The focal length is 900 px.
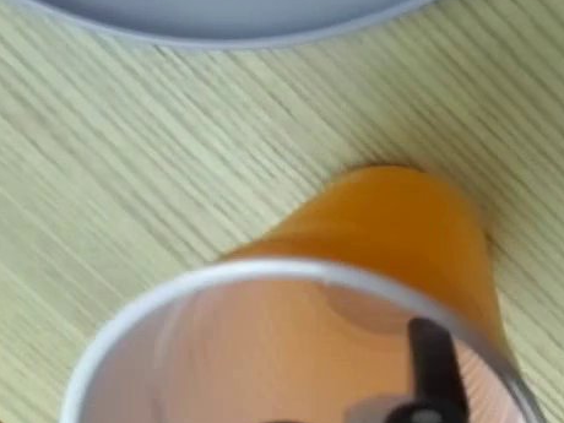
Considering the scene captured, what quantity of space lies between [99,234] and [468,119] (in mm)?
121

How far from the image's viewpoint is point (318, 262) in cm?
14.3

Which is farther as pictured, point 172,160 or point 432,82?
point 172,160

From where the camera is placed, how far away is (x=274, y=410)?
218 millimetres

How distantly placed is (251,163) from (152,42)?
0.146 ft

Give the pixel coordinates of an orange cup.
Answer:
(253,378)

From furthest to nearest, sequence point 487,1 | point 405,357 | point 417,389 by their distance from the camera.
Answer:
point 405,357
point 487,1
point 417,389

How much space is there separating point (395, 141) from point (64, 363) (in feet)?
0.452

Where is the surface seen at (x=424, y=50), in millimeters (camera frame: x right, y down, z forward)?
(39, -43, 246)

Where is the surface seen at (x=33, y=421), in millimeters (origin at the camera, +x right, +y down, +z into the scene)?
(-86, 74, 318)

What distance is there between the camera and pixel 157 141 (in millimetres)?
275

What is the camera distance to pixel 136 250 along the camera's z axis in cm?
28.7

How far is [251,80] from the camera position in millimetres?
261

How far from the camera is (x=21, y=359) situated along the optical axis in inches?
12.27

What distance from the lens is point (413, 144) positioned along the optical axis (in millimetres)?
254

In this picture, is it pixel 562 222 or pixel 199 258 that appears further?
pixel 199 258

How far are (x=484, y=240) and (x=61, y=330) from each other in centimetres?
14.8

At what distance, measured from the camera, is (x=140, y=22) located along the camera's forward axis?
9.98 inches
